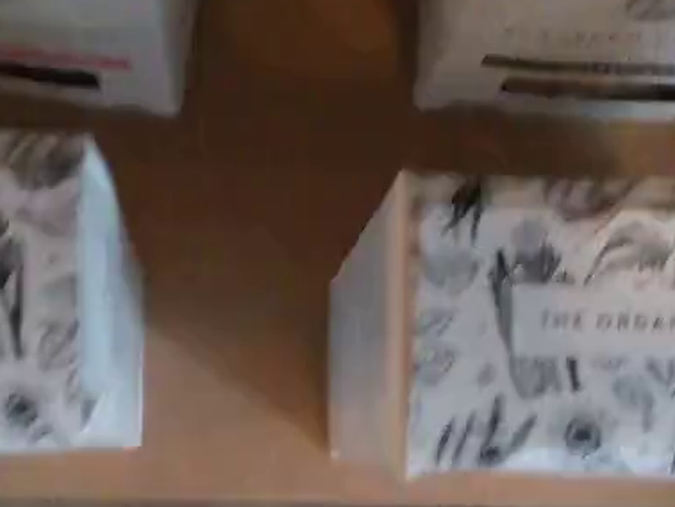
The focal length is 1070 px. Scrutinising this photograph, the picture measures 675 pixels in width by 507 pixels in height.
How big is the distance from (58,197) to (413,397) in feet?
0.27

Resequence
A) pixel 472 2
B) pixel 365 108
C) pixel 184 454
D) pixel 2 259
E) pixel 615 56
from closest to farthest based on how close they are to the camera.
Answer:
1. pixel 2 259
2. pixel 472 2
3. pixel 615 56
4. pixel 184 454
5. pixel 365 108

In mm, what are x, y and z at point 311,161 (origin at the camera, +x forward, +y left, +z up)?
(417, 10, 35)

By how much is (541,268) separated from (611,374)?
0.084 feet

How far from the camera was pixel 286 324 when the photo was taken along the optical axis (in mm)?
406

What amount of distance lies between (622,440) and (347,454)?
13.3cm

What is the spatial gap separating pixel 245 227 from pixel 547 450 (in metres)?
0.21

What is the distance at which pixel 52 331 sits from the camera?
0.21m

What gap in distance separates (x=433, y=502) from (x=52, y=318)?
0.746ft

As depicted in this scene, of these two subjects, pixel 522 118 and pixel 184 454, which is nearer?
pixel 184 454

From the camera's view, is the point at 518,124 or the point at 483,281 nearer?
the point at 483,281

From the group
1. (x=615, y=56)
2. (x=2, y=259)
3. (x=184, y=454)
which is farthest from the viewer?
(x=184, y=454)

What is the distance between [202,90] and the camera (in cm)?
41.7

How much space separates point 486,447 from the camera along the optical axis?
0.717ft

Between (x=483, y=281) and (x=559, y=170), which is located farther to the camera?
(x=559, y=170)

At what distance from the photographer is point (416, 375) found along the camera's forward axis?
0.22 metres

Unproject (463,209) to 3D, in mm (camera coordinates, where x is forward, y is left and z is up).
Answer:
(225, -26, 9)

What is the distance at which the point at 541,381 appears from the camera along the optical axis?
0.22 m

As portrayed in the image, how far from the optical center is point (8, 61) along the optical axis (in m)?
0.36

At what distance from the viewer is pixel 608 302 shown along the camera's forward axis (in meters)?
0.22

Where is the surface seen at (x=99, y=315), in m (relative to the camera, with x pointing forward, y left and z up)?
(0.224, 0.050, -0.013)

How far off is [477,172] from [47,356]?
245 mm

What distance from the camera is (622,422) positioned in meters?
0.22
